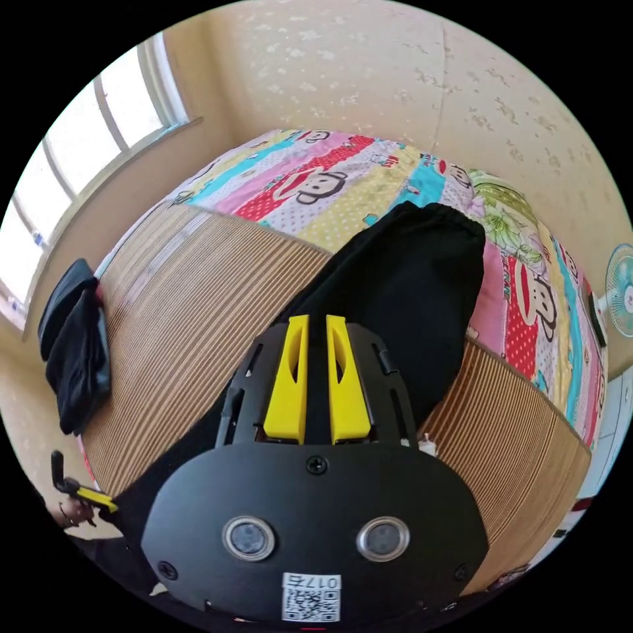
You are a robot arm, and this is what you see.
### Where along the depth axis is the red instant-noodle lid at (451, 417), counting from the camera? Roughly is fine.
I don't see the red instant-noodle lid anywhere in the frame.

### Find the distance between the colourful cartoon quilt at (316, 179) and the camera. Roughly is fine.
439 mm from the camera.

